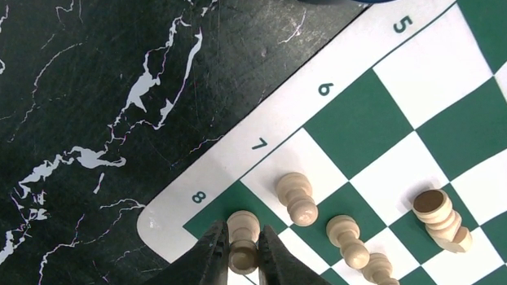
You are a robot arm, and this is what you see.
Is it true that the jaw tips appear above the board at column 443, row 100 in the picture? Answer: No.
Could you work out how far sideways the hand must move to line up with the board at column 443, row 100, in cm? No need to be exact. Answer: Right by 9 centimetres.
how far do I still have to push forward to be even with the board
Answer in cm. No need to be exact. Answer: 5 centimetres.
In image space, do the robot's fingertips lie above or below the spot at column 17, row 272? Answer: Above.
